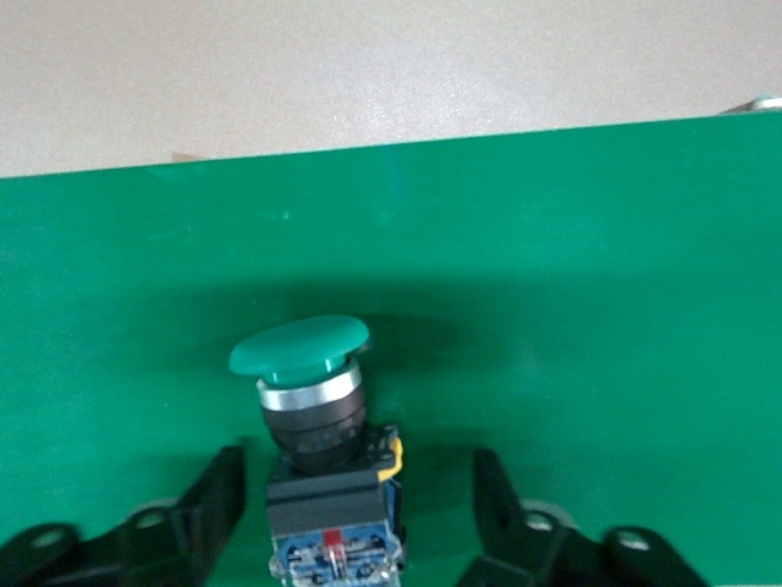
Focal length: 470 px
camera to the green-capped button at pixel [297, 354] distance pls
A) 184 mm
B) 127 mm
B
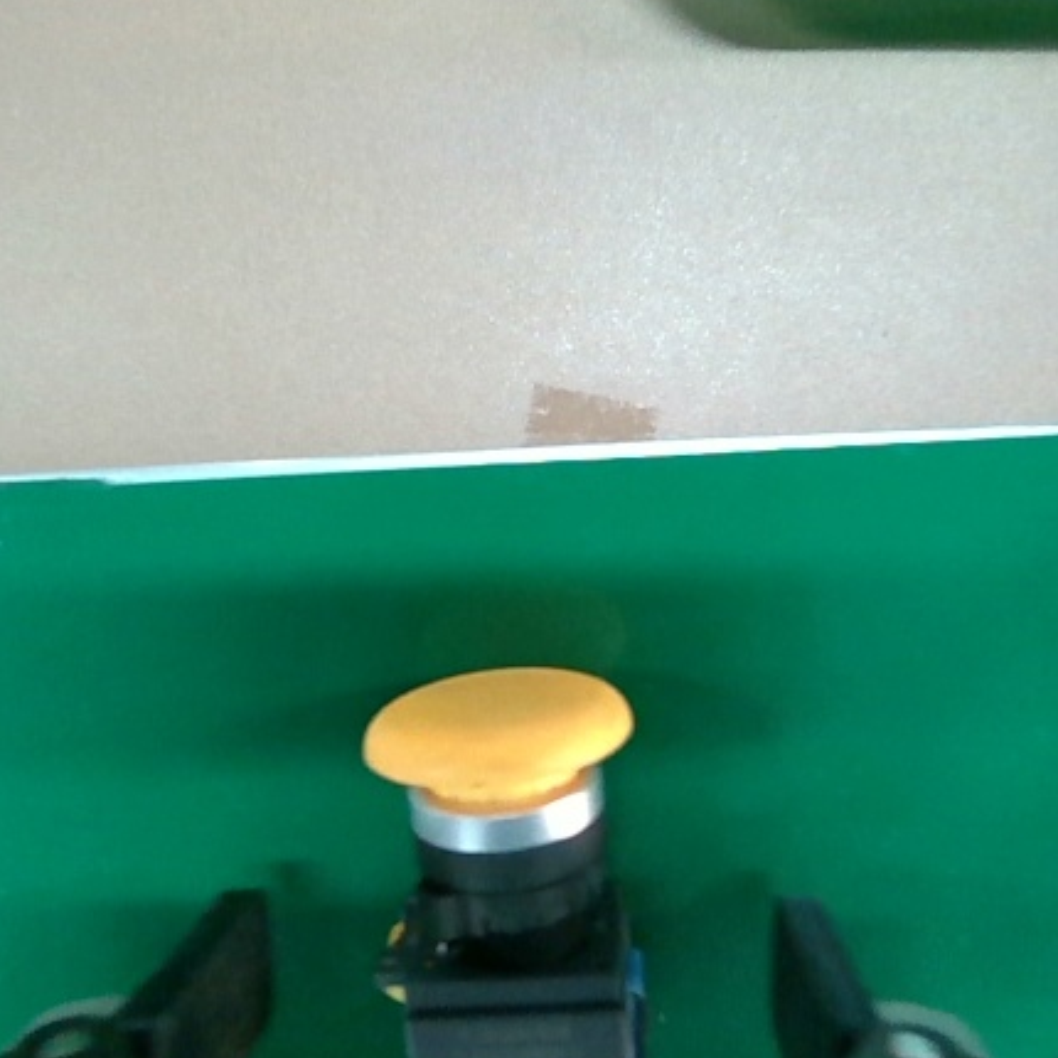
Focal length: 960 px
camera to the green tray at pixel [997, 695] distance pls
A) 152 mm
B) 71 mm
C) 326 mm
A
